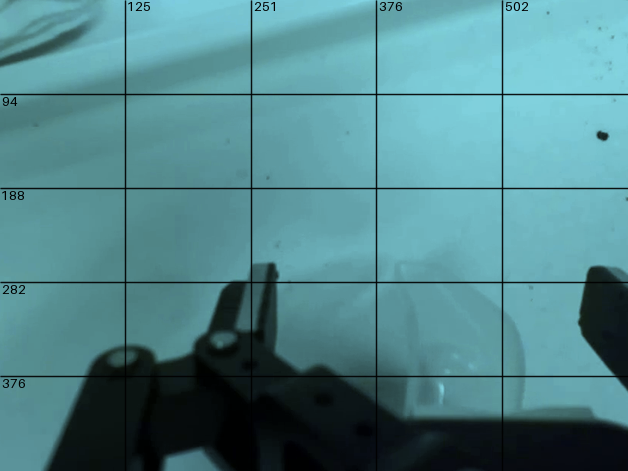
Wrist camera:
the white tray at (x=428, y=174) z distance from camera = 21.2 cm
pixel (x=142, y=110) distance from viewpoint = 20.8 cm
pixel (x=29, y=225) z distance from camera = 20.9 cm
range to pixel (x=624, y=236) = 21.4 cm
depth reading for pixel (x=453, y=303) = 21.4 cm
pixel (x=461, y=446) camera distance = 8.3 cm
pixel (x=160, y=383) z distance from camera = 10.5 cm
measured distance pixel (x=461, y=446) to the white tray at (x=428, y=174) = 14.2 cm
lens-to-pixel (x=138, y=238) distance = 21.1 cm
